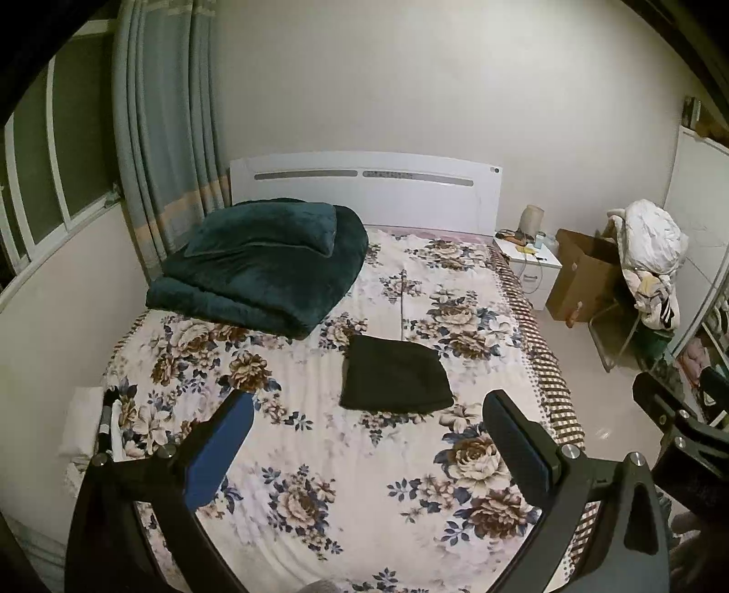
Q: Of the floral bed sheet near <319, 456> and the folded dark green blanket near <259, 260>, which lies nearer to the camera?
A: The floral bed sheet.
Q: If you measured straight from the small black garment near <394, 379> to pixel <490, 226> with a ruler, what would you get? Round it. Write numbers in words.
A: Four feet.
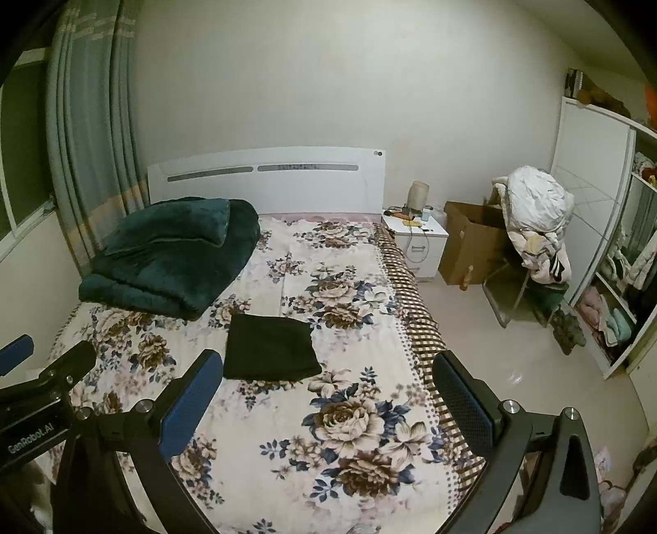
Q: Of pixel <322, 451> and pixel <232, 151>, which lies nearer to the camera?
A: Pixel <322, 451>.
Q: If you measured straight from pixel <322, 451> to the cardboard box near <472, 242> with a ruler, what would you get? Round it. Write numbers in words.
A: Five feet.
